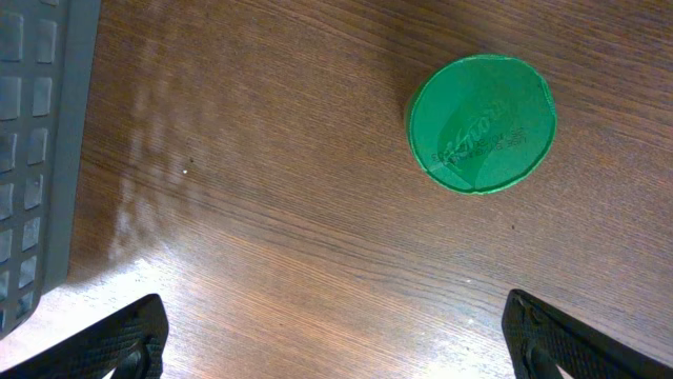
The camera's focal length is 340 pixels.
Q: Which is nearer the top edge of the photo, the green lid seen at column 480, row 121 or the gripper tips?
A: the green lid seen at column 480, row 121
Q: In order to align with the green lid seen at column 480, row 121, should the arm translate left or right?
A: right
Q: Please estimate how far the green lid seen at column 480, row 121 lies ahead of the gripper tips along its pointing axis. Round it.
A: around 9 cm
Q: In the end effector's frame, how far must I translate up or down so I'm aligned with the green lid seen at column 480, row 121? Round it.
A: up 3 cm
